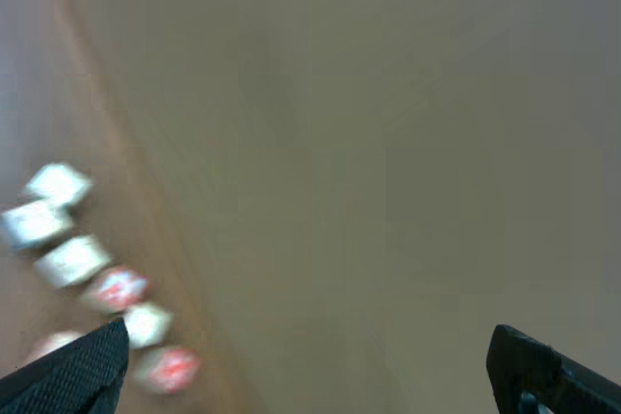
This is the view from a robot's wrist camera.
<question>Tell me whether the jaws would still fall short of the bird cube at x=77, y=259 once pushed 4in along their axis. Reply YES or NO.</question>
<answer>YES</answer>
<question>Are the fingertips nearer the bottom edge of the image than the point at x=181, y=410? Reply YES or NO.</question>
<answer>NO</answer>
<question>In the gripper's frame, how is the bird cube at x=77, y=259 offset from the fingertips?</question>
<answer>left: 7.9in, down: 4.1in, forward: 7.8in</answer>
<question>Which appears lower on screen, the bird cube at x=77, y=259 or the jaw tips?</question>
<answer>the jaw tips</answer>
